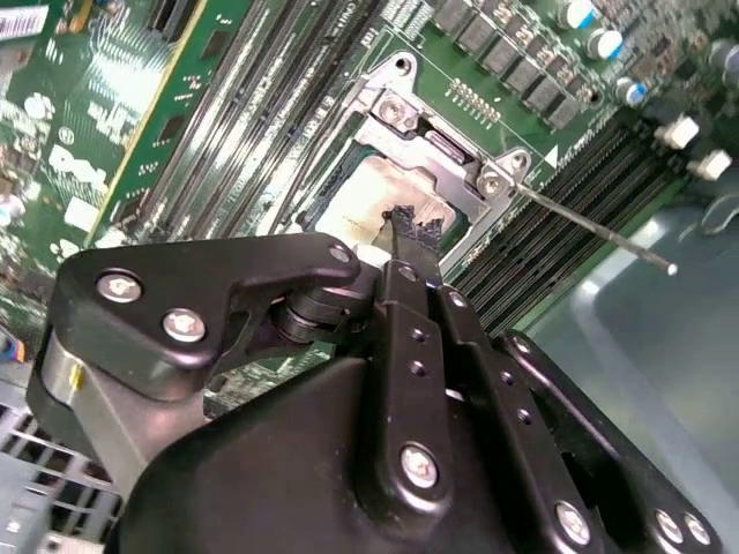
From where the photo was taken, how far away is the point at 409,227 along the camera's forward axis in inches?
6.23

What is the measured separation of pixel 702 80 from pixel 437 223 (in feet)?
0.344

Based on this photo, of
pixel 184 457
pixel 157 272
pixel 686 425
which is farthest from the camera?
pixel 686 425

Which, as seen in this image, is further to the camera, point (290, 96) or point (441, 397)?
point (290, 96)

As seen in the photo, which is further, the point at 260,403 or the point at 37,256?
the point at 37,256

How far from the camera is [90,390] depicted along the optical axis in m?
0.069

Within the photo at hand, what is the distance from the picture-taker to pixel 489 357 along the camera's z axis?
0.325ft

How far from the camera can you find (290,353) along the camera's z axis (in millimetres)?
109

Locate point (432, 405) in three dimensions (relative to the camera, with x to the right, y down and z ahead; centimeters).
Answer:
(1.1, 2.2, 7.5)

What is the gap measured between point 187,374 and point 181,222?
122 mm

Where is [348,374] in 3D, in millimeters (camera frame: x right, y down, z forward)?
(-4, 18, 83)

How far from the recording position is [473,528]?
0.215 ft

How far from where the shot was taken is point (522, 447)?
0.075 meters

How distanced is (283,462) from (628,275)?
0.176 meters

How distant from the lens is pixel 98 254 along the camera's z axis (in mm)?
75

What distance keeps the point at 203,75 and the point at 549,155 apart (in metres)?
0.124

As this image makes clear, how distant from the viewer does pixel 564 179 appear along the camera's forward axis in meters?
0.172

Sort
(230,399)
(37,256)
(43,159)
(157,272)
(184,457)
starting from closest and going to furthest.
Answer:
(184,457) → (157,272) → (43,159) → (37,256) → (230,399)

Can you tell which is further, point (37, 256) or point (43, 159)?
point (37, 256)

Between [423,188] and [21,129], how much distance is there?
0.143 m

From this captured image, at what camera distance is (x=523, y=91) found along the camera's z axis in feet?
0.504

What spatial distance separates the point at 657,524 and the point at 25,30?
0.172 m

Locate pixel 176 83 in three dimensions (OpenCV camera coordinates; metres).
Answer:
(-0.054, -0.054, 0.127)
